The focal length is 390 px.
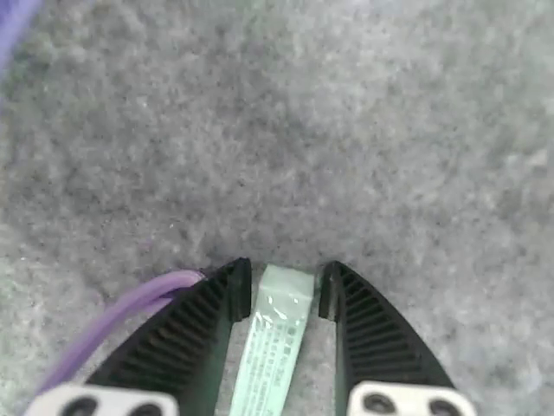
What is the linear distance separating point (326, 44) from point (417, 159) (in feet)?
0.130

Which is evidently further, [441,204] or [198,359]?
[441,204]

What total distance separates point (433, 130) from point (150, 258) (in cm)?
9.3

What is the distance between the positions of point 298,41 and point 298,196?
0.042 metres

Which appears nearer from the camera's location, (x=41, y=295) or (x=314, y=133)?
(x=314, y=133)

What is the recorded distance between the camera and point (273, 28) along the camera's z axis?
104 millimetres

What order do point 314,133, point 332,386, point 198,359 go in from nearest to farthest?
point 198,359
point 314,133
point 332,386

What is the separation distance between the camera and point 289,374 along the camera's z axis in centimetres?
11.8

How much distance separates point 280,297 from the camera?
0.373 ft

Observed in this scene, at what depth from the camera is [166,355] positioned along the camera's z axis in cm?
8.7

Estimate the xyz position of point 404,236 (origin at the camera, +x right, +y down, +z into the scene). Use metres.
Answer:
(0.035, 0.008, 0.115)

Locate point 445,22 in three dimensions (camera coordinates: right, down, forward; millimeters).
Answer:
(41, -47, 100)

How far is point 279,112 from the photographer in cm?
10.9

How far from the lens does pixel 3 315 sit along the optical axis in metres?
0.137

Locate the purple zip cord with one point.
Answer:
(121, 308)

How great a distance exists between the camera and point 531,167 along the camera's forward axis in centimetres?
10.7

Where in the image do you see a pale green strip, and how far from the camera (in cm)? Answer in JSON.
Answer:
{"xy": [279, 326], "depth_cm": 11.4}

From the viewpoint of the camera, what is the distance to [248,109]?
110 millimetres
